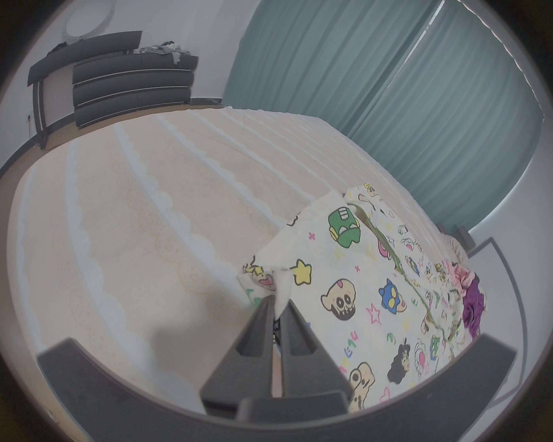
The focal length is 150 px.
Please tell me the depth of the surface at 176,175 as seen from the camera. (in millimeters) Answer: About 137 mm
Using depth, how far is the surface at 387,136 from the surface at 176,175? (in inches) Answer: About 62.6 in
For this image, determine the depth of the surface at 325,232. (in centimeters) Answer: About 15.5 cm
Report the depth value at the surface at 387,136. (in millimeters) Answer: About 1032 mm
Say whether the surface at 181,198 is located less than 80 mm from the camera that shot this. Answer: Nope
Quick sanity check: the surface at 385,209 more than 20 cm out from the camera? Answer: Yep
